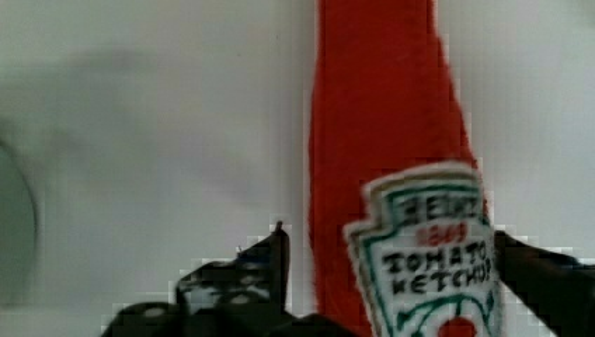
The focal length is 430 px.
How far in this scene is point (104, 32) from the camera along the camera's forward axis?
18.5cm

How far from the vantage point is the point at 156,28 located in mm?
184

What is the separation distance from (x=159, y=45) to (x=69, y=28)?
39 mm

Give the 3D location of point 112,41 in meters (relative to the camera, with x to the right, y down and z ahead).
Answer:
(-0.081, -0.052, 0.185)

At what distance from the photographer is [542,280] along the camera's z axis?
13.6cm

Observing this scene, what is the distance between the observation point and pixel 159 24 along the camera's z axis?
0.184m

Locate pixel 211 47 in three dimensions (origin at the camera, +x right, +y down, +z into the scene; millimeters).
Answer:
(-40, -50, 186)

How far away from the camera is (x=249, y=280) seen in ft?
0.382

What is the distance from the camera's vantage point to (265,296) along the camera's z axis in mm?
106

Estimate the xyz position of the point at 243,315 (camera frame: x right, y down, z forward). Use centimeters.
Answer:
(-1.3, 3.4, 9.6)

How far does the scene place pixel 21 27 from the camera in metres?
0.185

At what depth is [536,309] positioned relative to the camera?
0.139 m

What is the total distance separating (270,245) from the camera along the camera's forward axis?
140 millimetres
